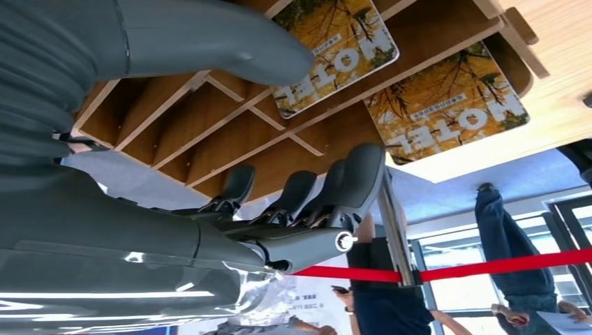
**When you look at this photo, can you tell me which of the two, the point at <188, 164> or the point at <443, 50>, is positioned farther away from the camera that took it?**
Between the point at <443, 50> and the point at <188, 164>, the one that lies farther from the camera is the point at <188, 164>.

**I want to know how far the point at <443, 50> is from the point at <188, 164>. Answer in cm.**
The distance from the point at <443, 50> to the point at <188, 164> is 16.4 cm.

